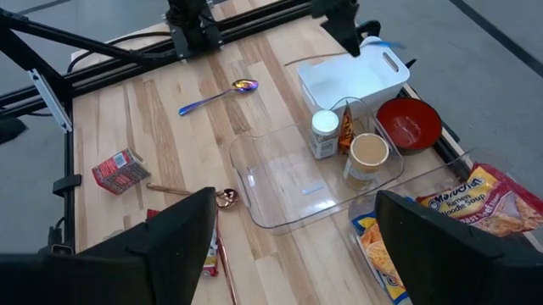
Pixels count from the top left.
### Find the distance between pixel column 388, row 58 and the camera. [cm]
about 58.0 centimetres

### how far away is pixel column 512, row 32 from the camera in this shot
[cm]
about 181.3 centimetres

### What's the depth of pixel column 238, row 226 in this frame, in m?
about 0.514 metres

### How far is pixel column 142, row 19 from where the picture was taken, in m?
about 2.205 metres

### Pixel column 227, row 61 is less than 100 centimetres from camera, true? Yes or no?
yes

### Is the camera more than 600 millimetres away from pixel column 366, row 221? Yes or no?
no

